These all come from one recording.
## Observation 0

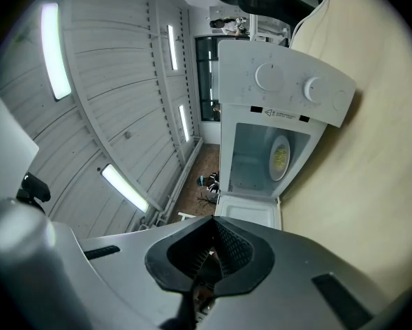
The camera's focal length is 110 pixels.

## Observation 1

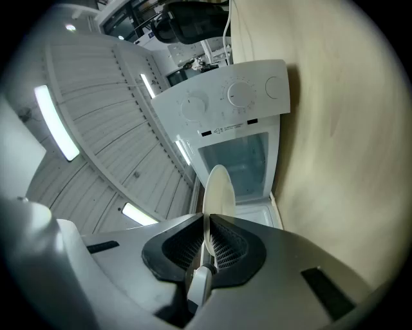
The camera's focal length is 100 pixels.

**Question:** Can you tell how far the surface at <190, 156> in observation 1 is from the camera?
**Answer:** about 25.7 cm

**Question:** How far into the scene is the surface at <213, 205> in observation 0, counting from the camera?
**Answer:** about 285.1 cm

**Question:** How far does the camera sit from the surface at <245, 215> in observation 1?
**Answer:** about 33.8 cm

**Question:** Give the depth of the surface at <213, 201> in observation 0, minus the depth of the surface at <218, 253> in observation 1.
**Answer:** 283.6 cm

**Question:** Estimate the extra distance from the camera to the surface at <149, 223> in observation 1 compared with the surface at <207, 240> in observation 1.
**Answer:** about 144.4 cm

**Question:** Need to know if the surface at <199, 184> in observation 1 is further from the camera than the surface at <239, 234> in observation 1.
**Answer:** yes

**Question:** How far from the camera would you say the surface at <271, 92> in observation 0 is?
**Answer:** about 12.5 cm

